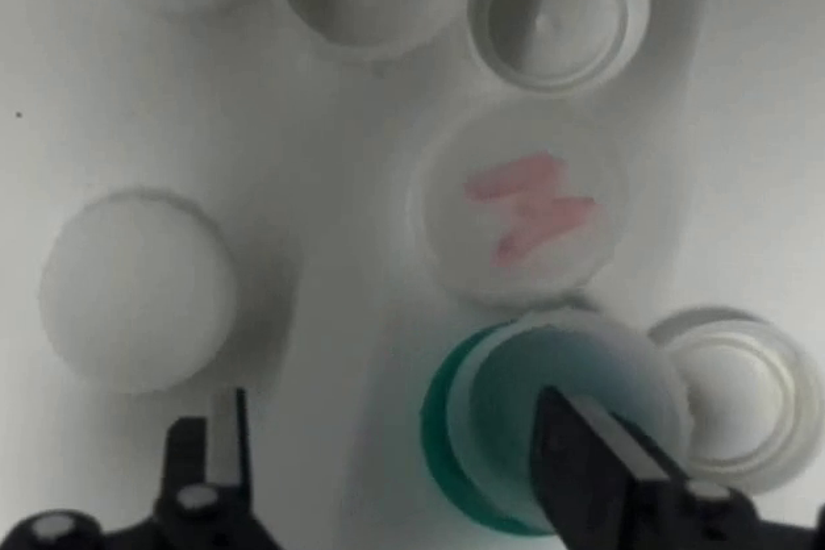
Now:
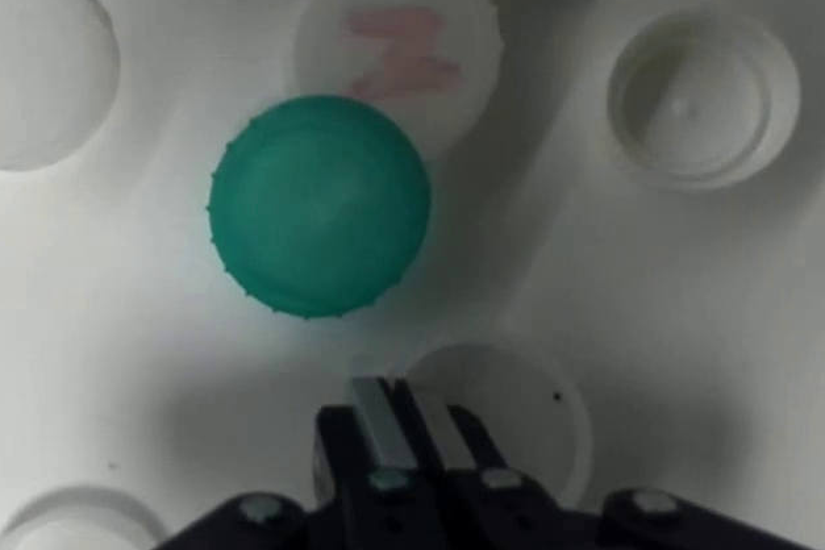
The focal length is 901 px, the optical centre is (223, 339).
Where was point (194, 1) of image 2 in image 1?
[298, 193]
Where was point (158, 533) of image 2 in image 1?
out of view
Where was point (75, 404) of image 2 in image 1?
out of view
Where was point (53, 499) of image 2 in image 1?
out of view
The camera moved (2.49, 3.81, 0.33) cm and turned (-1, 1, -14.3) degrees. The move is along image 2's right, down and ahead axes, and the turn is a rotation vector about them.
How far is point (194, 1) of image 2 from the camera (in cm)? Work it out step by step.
Same point in image 1: (298, 193)
Lens distortion: small
With the camera's turn undone = (298, 193) rotated by (1, -1, 14.3) degrees = (318, 198)
Disparity in y = 198 - 1 = 197 px
Pixels from centre = 198 - 339 = -141 px
Depth = (focal length * move down - pixels from centre * move ahead) / disparity = (901 * 3.81 - (-141) * 0.33) / 197 = (3432.81 - (-46.53)) / 197 = 3479.34 / 197 = 17.7 cm
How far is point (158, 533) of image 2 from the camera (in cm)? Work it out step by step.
Same point in image 1: out of view, so can't triangulate
Depth: about 18.1 cm
